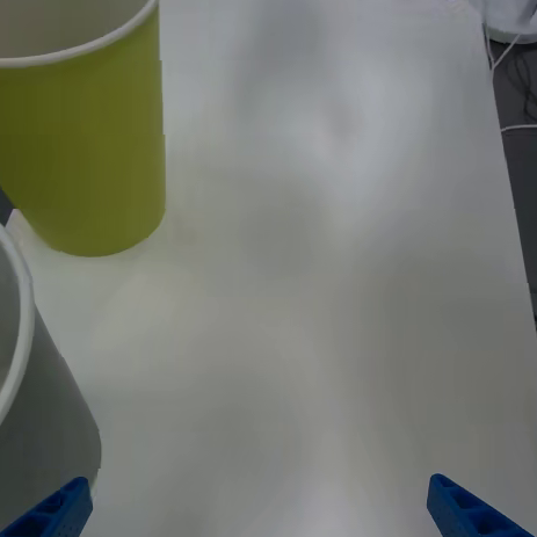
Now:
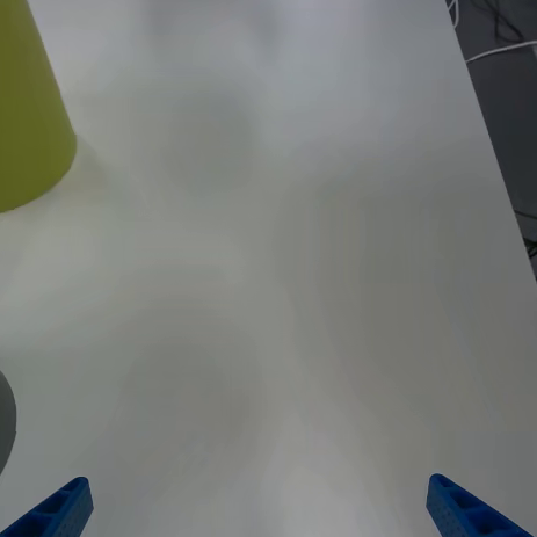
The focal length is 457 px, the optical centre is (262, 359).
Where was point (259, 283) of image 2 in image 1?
[318, 360]
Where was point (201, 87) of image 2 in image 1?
[280, 165]
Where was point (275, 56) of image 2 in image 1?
[348, 146]
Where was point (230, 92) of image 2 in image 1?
[306, 174]
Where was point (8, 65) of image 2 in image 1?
[140, 149]
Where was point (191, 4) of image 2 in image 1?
[277, 82]
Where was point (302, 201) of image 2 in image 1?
[361, 289]
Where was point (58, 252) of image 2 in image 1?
[144, 303]
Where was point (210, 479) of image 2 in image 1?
[264, 531]
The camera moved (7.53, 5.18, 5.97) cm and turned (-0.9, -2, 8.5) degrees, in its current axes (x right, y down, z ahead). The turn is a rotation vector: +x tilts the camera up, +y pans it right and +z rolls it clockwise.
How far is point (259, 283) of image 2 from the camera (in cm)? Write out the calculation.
Same point in image 1: (318, 360)
Lens distortion: small
With the camera's turn undone = (318, 360) rotated by (0.9, 2, -8.5) degrees = (333, 343)
Disparity in x = 333 - 259 = 74 px
Pixels from centre = 333 - 262 = 71 px
Depth = (focal length · move right - pixels from centre · move ahead) / disparity = (457 · 7.53 - 71 · 5.97) / 74 = (3441.21 - 423.87) / 74 = 3017.34 / 74 = 40.8 cm
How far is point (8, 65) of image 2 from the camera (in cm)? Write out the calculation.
Same point in image 1: (140, 149)
Lens distortion: small
With the camera's turn undone = (140, 149) rotated by (0.9, 2, -8.5) degrees = (126, 162)
Disparity in x = 126 - 8 = 118 px
Pixels from centre = 126 - 262 = -136 px
Depth = (focal length · move right - pixels from centre · move ahead) / disparity = (457 · 7.53 - (-136) · 5.97) / 118 = (3441.21 - (-811.92)) / 118 = 4253.13 / 118 = 36.0 cm
